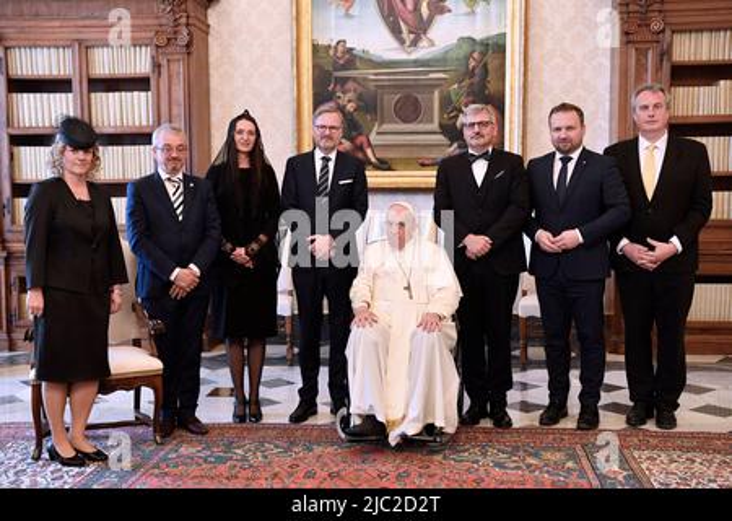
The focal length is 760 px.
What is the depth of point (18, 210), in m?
6.609
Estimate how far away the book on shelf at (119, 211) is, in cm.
671.1
